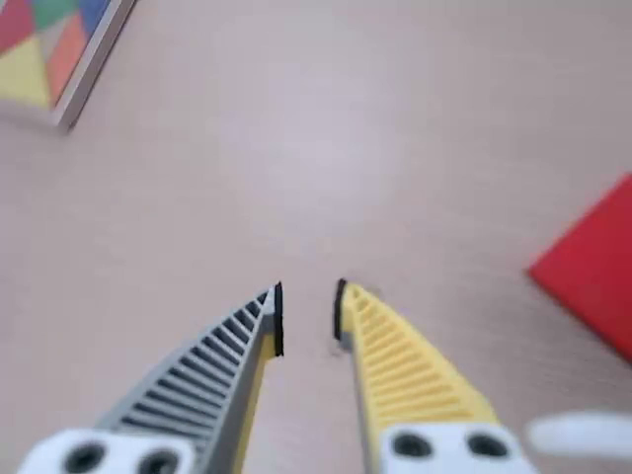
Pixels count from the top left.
the depth at the spot at pixel (598, 62)? (Unit: centimetres) Round it.
=> 24
Which would the camera see as farther away: the spot at pixel (434, 208) or the spot at pixel (117, 262)?
=> spot at pixel (117, 262)
distance the spot at pixel (598, 62) and the spot at pixel (179, 195)
(Unit: centimetres) Round it.
=> 25
How long would a straight line from the spot at pixel (117, 262) to the spot at pixel (434, 208) be? (Unit: centimetres) Round it.
=> 19
